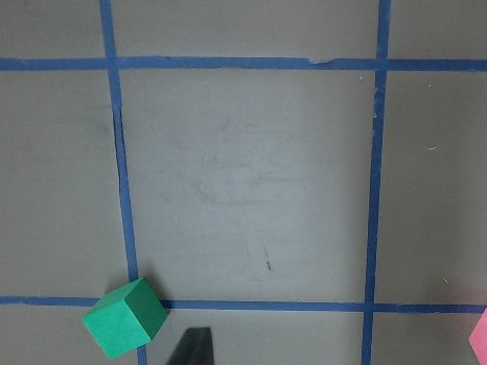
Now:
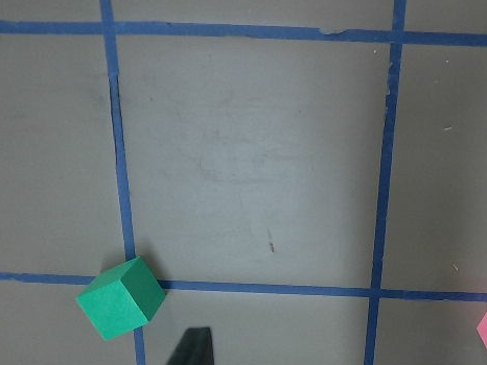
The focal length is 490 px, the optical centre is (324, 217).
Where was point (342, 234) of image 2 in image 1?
[335, 251]
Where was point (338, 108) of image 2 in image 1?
[328, 132]
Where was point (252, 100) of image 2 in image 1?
[247, 127]
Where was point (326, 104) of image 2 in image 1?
[317, 129]
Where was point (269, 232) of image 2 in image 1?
[265, 250]
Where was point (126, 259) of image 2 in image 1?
[130, 280]
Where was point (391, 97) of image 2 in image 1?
[378, 120]
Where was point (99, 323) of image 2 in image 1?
[104, 343]
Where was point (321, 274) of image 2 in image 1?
[317, 291]
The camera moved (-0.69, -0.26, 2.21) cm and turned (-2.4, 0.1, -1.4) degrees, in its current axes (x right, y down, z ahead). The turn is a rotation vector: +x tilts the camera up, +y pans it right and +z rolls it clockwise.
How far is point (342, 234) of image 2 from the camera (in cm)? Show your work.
Same point in image 1: (335, 251)
Lens distortion: small
Without the rotation = (335, 251) rotated by (2.4, -0.1, 1.4) degrees = (334, 231)
Shift in x = 334 - 342 = -8 px, too small to triangulate
Depth by eye ≈ 46.5 cm
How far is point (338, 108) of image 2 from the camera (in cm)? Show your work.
Same point in image 1: (328, 132)
Lens distortion: small
Without the rotation = (328, 132) rotated by (2.4, -0.1, 1.4) degrees = (330, 111)
Shift in x = 330 - 338 = -8 px, too small to triangulate
Depth by eye ≈ 42.5 cm
